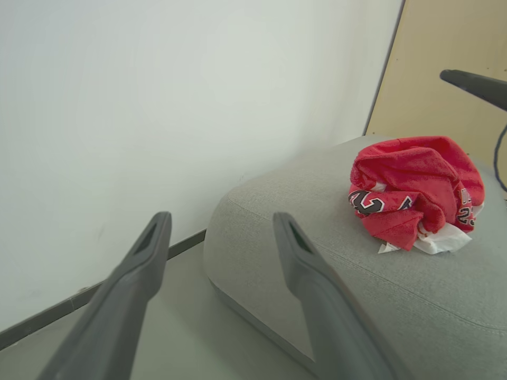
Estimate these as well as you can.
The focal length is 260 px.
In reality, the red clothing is 19 centimetres wide.
